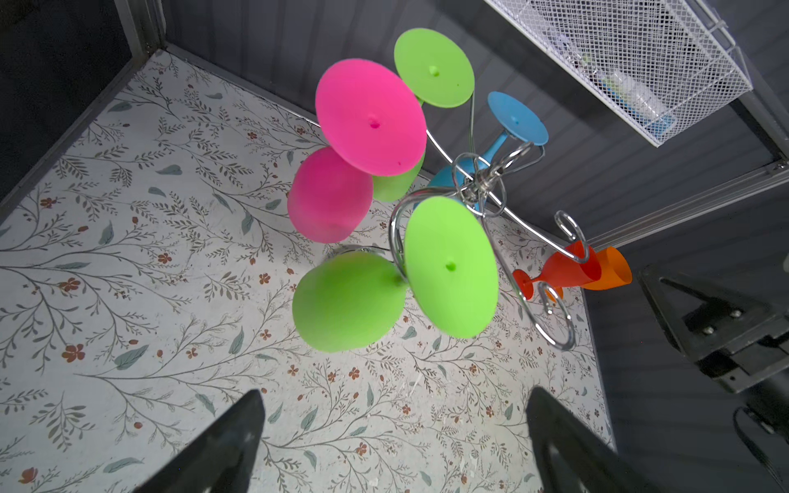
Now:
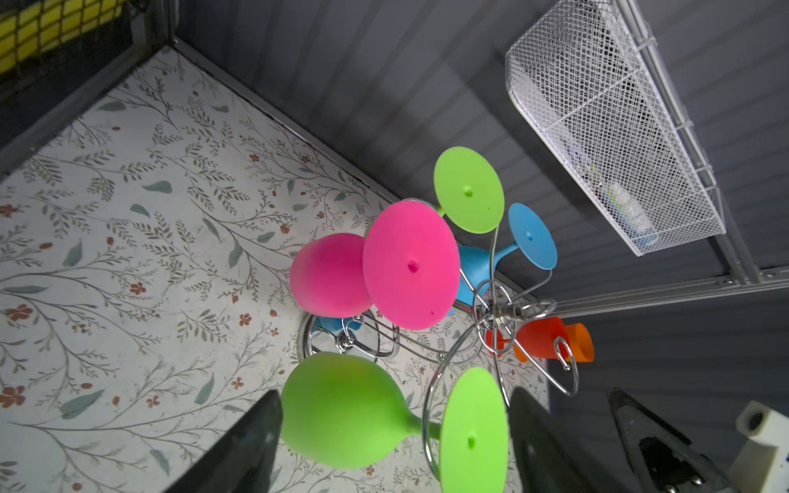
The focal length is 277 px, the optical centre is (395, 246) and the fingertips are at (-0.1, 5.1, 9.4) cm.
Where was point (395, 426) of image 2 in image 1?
[388, 288]
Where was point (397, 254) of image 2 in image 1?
[356, 113]
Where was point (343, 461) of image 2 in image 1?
[358, 333]
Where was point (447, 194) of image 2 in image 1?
[412, 74]
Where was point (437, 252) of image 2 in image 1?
[397, 107]
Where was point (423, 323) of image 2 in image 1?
[391, 172]
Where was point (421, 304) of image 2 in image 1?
[387, 155]
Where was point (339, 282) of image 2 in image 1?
[329, 197]
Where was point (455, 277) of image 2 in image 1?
[419, 131]
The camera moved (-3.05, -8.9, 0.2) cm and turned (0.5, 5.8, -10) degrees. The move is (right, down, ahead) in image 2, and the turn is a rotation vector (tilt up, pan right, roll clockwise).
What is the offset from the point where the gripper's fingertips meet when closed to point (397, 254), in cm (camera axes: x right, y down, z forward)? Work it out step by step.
Match in image 1: (356, 113)
Lens distortion: small
Without the rotation = (356, 113) rotated by (-0.5, -5.8, 10) degrees = (351, 107)
Parallax in y = 107 - 254 = -147 px
Pixels from centre = 107 - 246 = -139 px
Depth = (focal length · move down - pixels from centre · move ahead) / parallax = (277 · (-8.9) - (-139) · 0.2) / (-147) = (-2465.3 - (-27.8)) / (-147) = -2437.5 / (-147) = 16.6 cm
Right of the camera = (x - centre x) · depth / focal length = (397 - 395) · 16.6 / 277 = 0.1 cm
Down from the camera = (y - centre y) · depth / focal length = (254 - 246) · 16.6 / 277 = 0.5 cm
Offset = (right, down, depth) - fingertips = (0.1, 0.5, 16.6) - (-0.1, 5.1, 9.4) = (0.2, -4.6, 7.2) cm
Is that point where the fingertips would close? no
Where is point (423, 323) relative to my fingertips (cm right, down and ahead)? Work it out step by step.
Match in image 1: (391, 172)
Lens distortion: small
Without the rotation = (391, 172) rotated by (-0.5, -5.8, 10) degrees = (376, 172)
Parallax in y = 172 - 323 = -151 px
Pixels from centre = 172 - 246 = -74 px
Depth = (focal length · move down - pixels from centre · move ahead) / parallax = (277 · (-8.9) - (-74) · 0.2) / (-151) = (-2465.3 - (-14.8)) / (-151) = -2450.5 / (-151) = 16.2 cm
Right of the camera ≈ 1.6 cm
Down from the camera ≈ 4.2 cm
Offset = (right, down, depth) - fingertips = (1.6, 4.2, 16.2) - (-0.1, 5.1, 9.4) = (1.7, -0.9, 6.8) cm
Is that point where the fingertips would close? no
